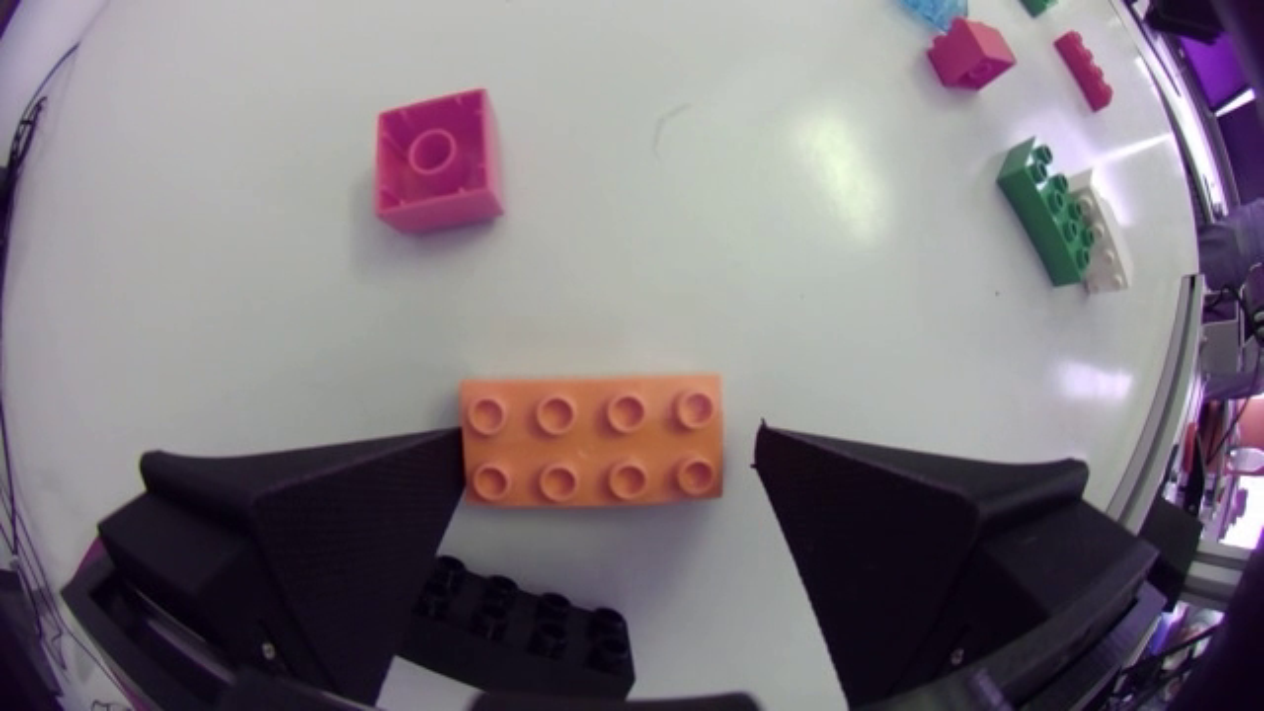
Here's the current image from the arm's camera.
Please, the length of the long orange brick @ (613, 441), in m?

0.063

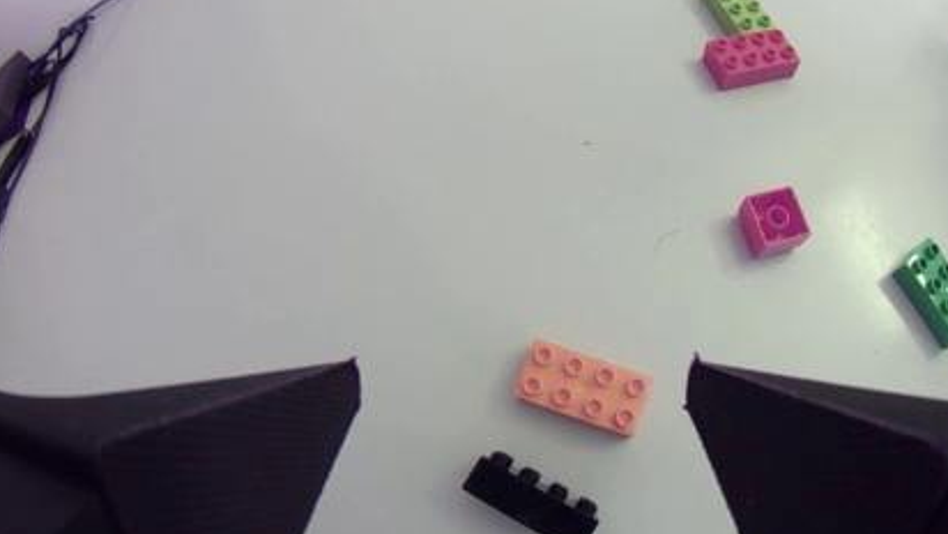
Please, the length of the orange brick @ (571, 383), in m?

0.062

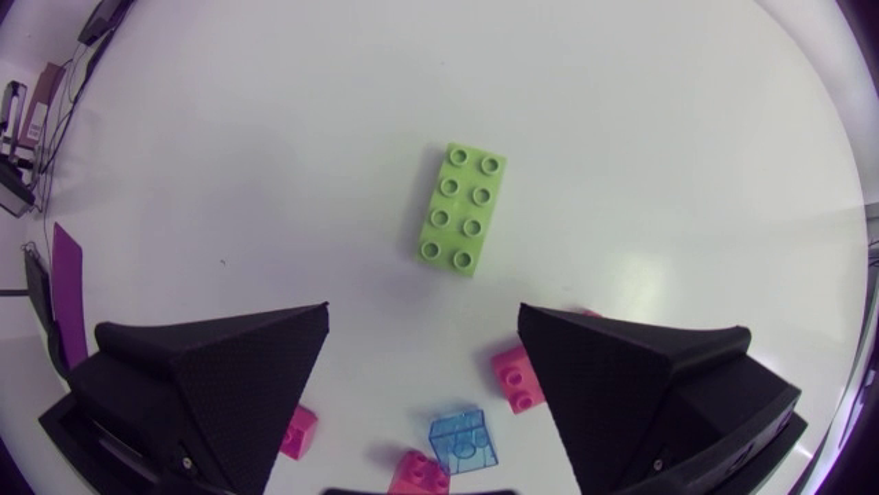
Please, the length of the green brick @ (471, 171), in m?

0.061

